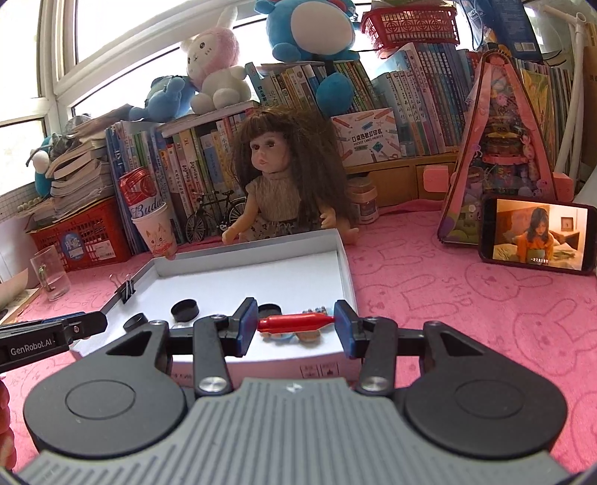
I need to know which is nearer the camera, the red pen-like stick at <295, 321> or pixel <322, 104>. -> Looking at the red pen-like stick at <295, 321> and pixel <322, 104>, the camera sits closer to the red pen-like stick at <295, 321>.
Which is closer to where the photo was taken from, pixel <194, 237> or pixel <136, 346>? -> Of the two, pixel <194, 237> and pixel <136, 346>, the one nearest the camera is pixel <136, 346>.
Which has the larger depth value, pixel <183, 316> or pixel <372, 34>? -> Of the pair pixel <183, 316> and pixel <372, 34>, the one farther out is pixel <372, 34>.
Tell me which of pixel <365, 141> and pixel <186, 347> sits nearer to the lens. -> Looking at pixel <365, 141> and pixel <186, 347>, what sits nearer the lens is pixel <186, 347>.
